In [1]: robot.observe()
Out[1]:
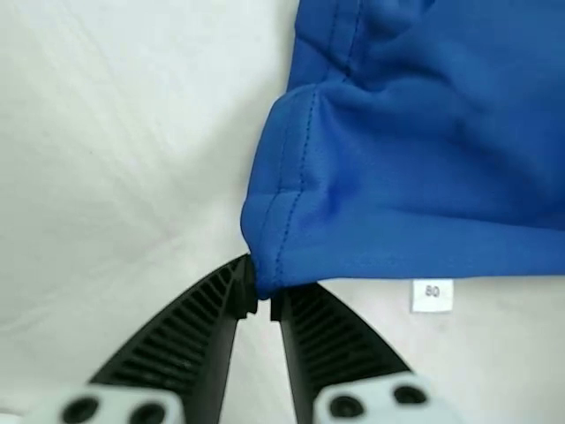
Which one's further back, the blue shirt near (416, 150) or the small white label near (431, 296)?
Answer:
I think the small white label.
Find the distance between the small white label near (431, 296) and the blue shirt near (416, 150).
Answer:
Around 6.7 centimeters, point to point.
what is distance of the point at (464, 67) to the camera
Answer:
Maybe 13.8 centimeters.
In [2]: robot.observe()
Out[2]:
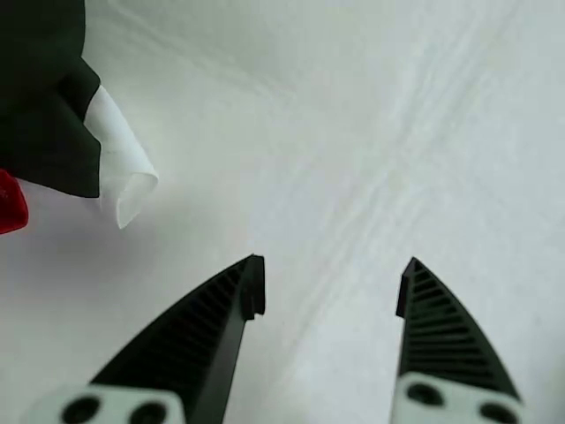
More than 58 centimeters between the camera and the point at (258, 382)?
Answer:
No.
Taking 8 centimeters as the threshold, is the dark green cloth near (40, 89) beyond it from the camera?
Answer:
Yes.
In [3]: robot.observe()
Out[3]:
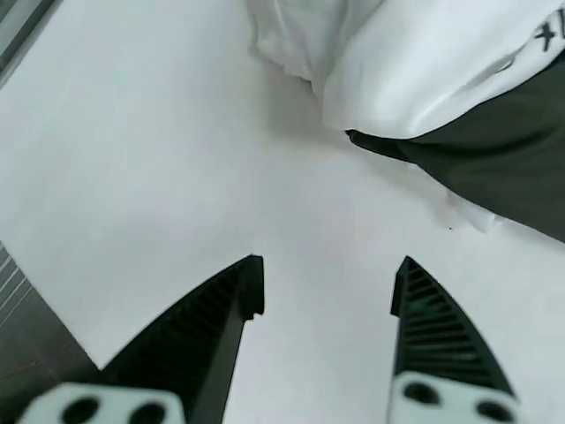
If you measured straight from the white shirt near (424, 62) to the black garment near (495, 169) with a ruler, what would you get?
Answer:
Estimated: 5.9 centimeters.
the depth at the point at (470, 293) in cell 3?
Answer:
19.6 centimeters or so.
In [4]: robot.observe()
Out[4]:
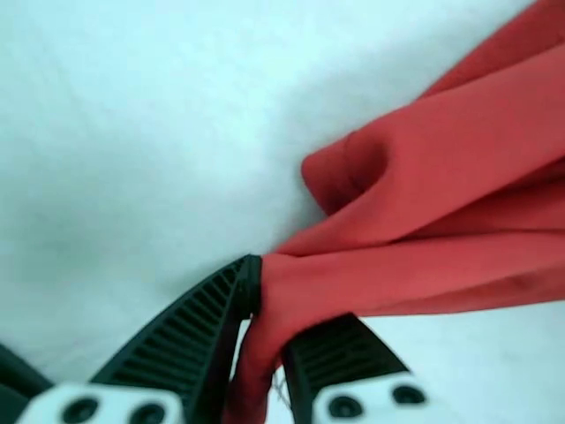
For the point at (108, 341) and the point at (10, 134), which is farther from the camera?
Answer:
Looks like the point at (108, 341).
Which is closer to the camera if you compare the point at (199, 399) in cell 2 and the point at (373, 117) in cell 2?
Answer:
The closer one is the point at (199, 399) in cell 2.
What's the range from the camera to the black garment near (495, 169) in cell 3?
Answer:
Close to 17.4 centimeters.
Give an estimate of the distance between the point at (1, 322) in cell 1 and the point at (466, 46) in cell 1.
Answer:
Estimated: 23.8 centimeters.
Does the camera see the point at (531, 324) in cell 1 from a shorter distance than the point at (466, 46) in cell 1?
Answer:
No.
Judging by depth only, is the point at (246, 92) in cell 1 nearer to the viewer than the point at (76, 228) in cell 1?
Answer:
Yes.
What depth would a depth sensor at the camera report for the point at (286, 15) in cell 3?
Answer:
19.9 centimeters or so.
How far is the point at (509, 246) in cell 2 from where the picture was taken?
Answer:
The depth is 21.3 centimeters.
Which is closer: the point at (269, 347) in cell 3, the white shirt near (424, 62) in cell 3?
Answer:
The white shirt near (424, 62) in cell 3 is closer to the camera.
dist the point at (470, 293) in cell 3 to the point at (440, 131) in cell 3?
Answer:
My estimate is 8.1 centimeters.
